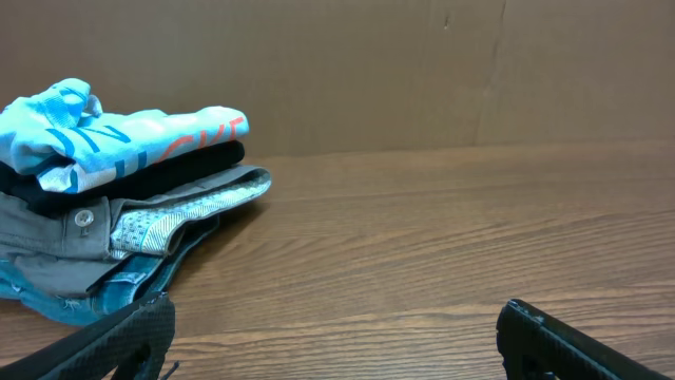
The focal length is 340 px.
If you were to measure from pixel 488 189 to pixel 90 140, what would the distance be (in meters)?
0.49

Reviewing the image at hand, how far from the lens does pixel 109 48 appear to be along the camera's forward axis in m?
0.49

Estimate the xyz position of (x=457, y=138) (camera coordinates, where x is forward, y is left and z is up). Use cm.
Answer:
(65.5, -22.6, 9.9)

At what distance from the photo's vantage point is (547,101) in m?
0.65

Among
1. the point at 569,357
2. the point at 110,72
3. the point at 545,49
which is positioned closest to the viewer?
the point at 569,357

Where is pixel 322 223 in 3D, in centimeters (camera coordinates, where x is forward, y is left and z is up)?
(43.5, 2.1, -4.1)

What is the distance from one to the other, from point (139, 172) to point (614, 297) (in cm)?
46.7

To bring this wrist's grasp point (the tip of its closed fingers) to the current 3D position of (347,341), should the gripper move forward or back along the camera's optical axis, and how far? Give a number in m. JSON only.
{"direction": "forward", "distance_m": 0.190}

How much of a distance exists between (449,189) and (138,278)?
415 mm

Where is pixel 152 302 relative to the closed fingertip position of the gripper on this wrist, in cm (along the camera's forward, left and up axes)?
(-0.9, 4.6, 0.6)

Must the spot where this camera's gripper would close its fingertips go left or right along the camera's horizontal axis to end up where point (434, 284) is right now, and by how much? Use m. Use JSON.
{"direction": "right", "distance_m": 0.096}

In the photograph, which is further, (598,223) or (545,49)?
(545,49)

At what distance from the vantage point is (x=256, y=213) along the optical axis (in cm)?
45.3

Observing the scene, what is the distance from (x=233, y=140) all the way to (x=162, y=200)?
0.12m

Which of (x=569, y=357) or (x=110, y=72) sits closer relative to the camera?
(x=569, y=357)

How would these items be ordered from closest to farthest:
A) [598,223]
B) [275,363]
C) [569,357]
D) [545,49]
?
1. [569,357]
2. [275,363]
3. [598,223]
4. [545,49]

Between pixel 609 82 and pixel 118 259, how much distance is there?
0.83 m

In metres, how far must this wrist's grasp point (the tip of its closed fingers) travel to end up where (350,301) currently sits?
0.24

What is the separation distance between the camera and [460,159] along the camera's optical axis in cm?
61.3

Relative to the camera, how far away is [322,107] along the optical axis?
585mm

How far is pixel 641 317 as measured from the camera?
1.017 feet

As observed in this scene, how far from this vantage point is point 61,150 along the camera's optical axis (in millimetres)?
246

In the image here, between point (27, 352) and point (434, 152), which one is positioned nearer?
point (27, 352)

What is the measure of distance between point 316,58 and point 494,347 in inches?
18.07

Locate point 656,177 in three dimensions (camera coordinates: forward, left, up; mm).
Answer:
(558, -523, 21)

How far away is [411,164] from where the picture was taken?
1.944 feet

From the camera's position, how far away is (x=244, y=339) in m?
0.29
